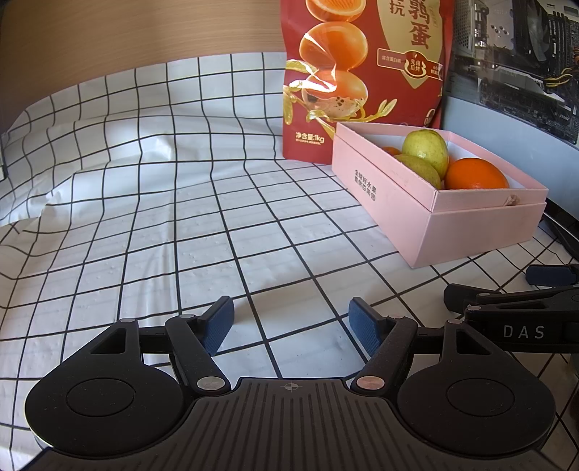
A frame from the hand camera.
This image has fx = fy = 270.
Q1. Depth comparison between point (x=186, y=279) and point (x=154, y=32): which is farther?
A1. Point (x=154, y=32).

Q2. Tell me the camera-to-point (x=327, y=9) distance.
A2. Approximately 244 mm.

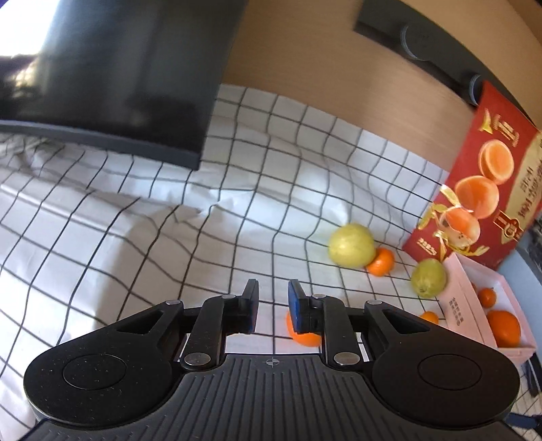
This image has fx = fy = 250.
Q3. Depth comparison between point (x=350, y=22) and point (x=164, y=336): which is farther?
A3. Point (x=350, y=22).

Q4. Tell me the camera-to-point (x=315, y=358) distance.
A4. Approximately 61 mm.

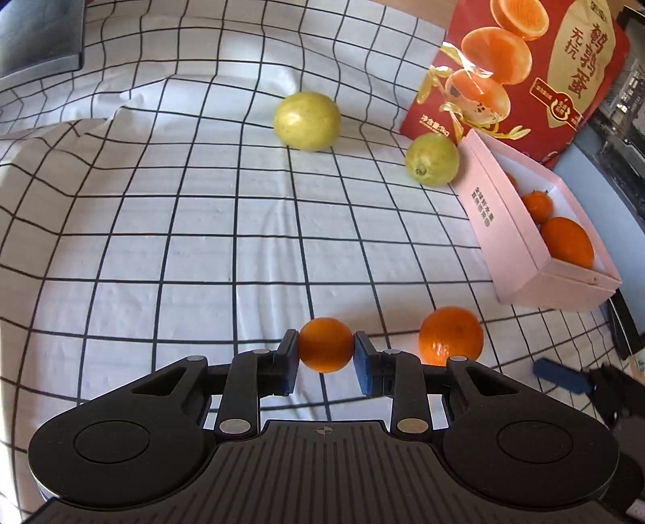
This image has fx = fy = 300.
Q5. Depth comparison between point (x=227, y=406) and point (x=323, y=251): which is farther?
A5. Point (x=323, y=251).

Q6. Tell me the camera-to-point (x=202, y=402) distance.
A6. Approximately 80 mm.

